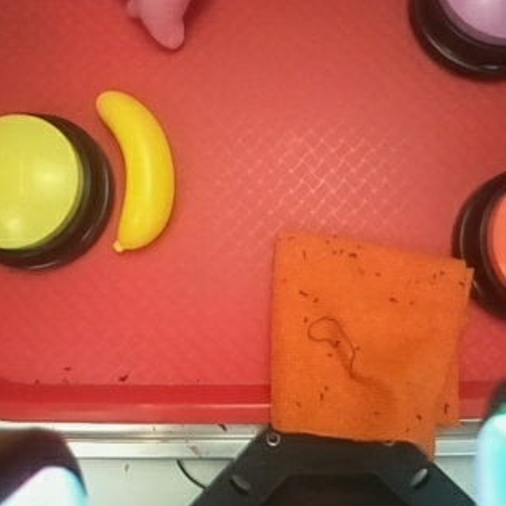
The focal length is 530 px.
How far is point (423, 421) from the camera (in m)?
0.260
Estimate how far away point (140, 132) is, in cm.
27.9
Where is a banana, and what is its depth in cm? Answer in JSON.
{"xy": [141, 172], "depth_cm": 27.7}
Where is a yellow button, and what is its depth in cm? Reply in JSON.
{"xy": [26, 189], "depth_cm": 26.2}
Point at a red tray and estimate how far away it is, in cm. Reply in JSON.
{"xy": [282, 103], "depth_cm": 30.6}
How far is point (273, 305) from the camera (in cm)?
27.7
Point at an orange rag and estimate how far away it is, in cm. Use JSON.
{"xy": [364, 343], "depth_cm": 26.7}
